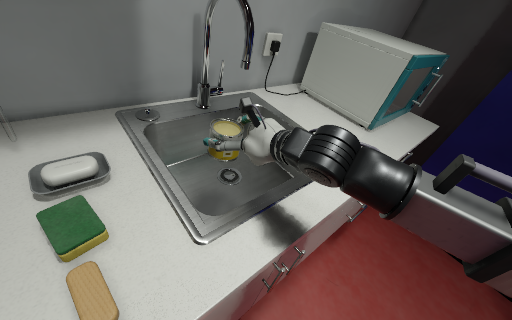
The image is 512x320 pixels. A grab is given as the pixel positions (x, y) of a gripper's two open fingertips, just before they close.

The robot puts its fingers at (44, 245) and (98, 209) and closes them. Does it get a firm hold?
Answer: Yes

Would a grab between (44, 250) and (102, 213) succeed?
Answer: Yes

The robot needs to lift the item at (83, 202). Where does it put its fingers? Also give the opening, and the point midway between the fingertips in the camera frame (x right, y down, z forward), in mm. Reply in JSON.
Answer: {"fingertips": [[42, 246], [104, 214]], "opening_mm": 87, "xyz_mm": [-302, 115, 365]}

